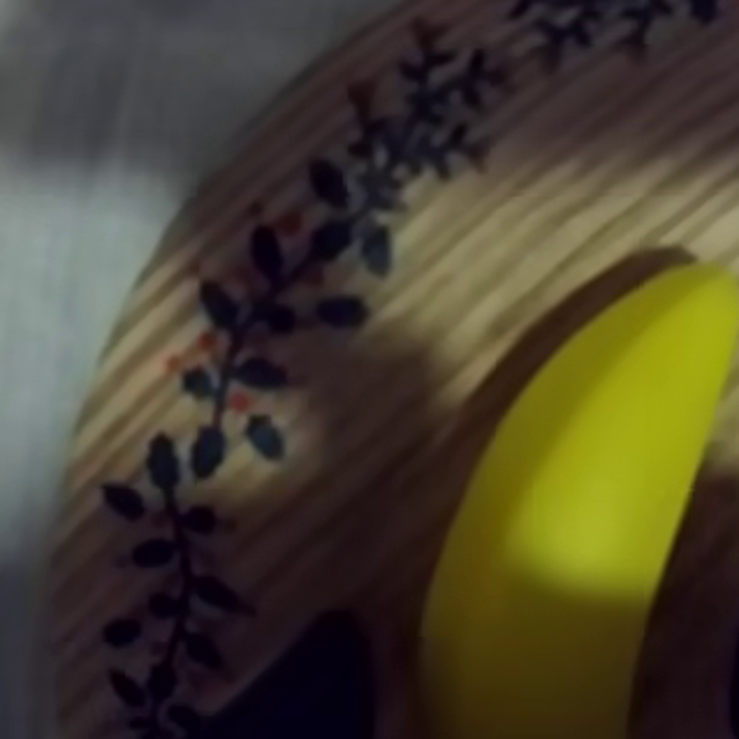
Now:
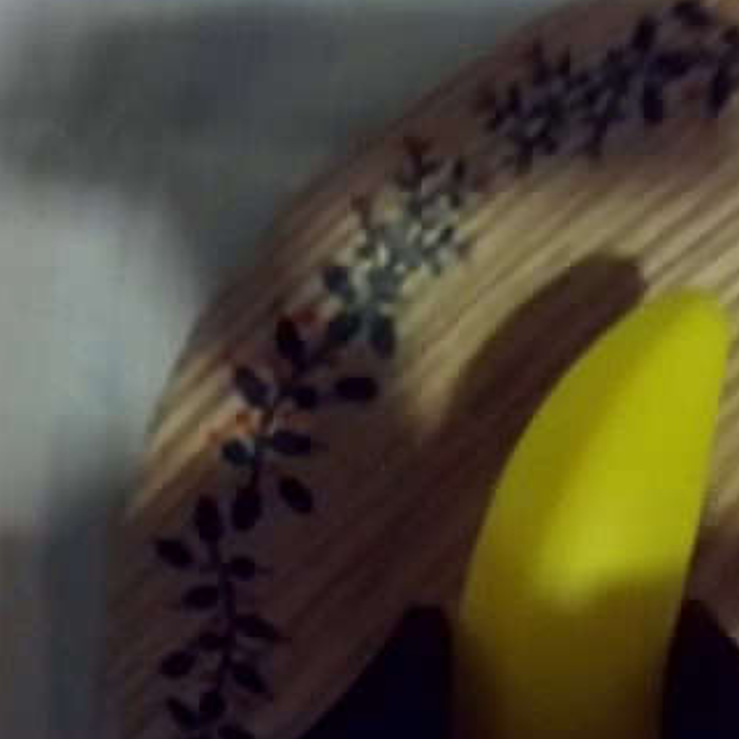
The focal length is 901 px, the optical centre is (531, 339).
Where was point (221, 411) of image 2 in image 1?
[184, 332]
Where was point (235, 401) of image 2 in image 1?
[200, 322]
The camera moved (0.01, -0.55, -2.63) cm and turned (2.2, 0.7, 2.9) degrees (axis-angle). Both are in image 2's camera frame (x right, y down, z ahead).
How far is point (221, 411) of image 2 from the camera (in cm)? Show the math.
Same point in image 1: (184, 332)
Lens distortion: too large to triangulate
Depth ≈ 18.4 cm
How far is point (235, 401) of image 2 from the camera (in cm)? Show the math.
Same point in image 1: (200, 322)
Lens distortion: too large to triangulate
Depth ≈ 18.5 cm
